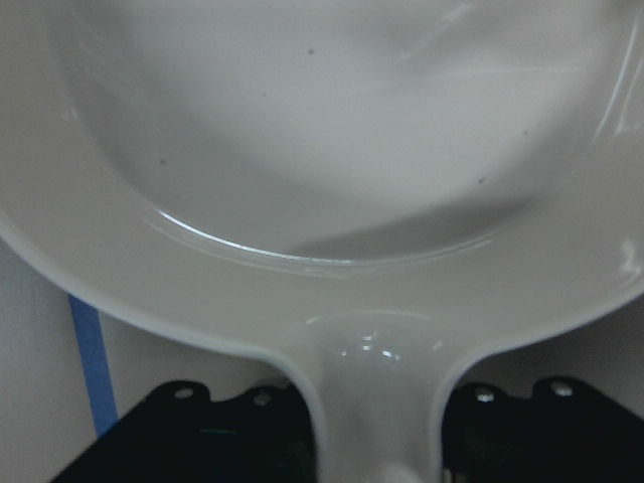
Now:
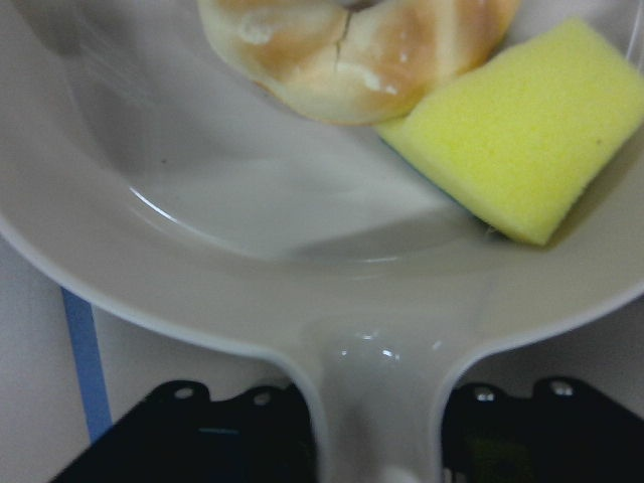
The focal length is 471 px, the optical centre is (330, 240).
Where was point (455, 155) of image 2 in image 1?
moved
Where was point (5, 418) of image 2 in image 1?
[9, 402]
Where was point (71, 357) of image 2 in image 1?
[75, 342]
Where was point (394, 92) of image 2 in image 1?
moved
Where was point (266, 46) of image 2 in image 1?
moved
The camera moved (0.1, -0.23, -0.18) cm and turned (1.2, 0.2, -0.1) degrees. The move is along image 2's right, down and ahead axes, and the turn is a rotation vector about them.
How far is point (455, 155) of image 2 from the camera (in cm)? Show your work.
In image 1: it moved, so can't triangulate
Depth ≈ 14.0 cm
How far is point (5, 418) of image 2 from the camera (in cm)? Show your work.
In image 1: (9, 402)
Lens distortion: small
Without the rotation = (9, 402) rotated by (-1.2, -0.2, 0.1) degrees = (4, 413)
Parallax in y = 413 - 418 = -5 px, too small to triangulate
Depth ≈ 17.9 cm
